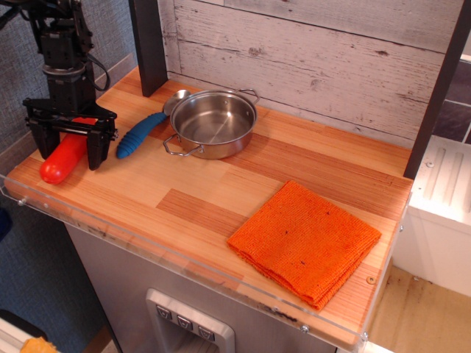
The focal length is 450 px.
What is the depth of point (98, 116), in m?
0.46
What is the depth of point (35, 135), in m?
0.48
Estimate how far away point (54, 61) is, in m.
0.43
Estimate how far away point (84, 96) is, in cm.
46.8
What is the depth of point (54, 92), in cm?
44.8
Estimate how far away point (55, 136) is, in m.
0.50
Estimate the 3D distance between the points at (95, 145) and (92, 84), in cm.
6.7
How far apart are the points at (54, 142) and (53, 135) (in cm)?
0.9
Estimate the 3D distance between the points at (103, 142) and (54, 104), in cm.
6.0
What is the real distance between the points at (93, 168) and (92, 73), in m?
0.10
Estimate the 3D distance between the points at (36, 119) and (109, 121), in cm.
7.9
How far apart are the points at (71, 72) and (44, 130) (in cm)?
8.3
